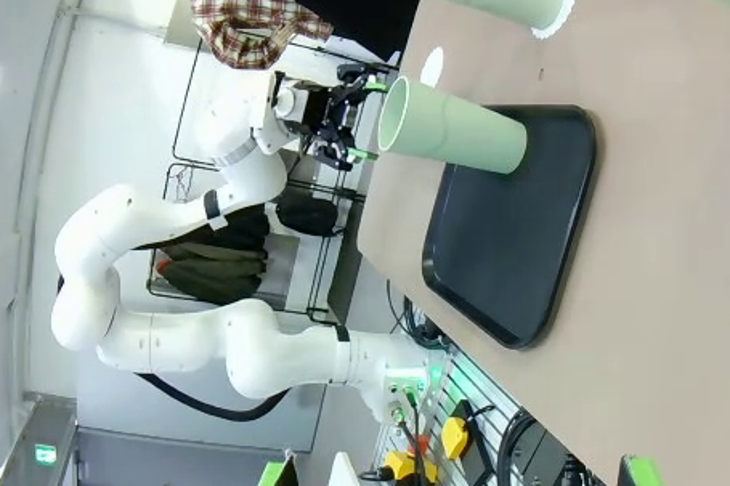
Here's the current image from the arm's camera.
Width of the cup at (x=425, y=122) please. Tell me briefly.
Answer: The estimated width of the cup at (x=425, y=122) is 7.1 centimeters.
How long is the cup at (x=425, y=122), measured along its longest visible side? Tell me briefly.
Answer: Taking its longest dimension, the cup at (x=425, y=122) measures about 17.1 centimeters.
